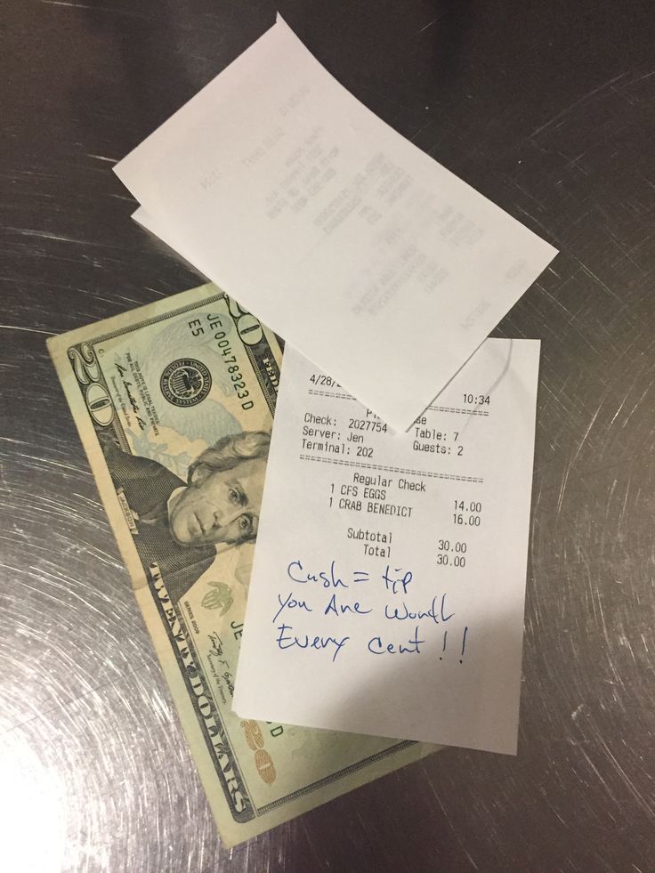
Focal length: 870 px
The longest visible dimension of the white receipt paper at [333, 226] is 113 millimetres.
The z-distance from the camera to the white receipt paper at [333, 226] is 259 millimetres.
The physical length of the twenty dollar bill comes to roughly 148 millimetres.
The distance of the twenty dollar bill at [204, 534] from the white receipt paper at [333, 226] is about 98 millimetres.
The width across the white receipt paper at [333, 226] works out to 68 millimetres.
